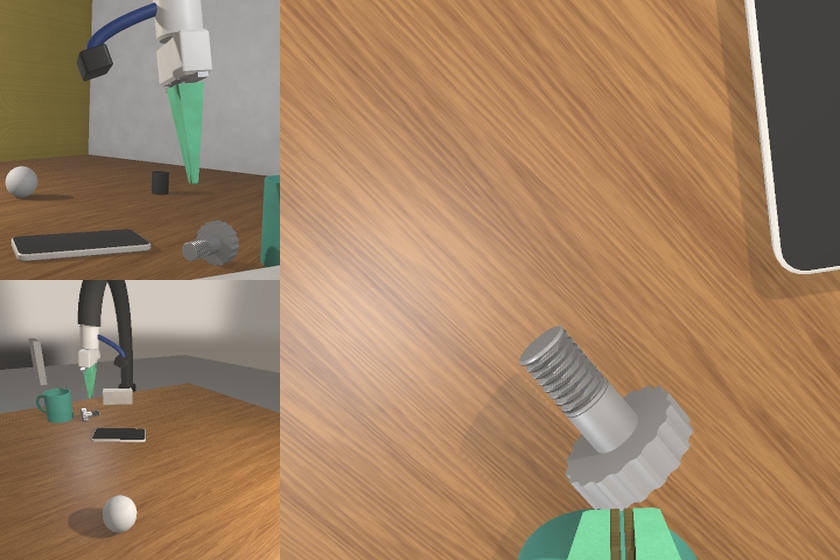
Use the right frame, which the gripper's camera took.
Forward distance along the approach axis, fingertips to the bolt in metres? Digits only. 0.059
distance left right from fingers to the bolt in metres? left by 0.003
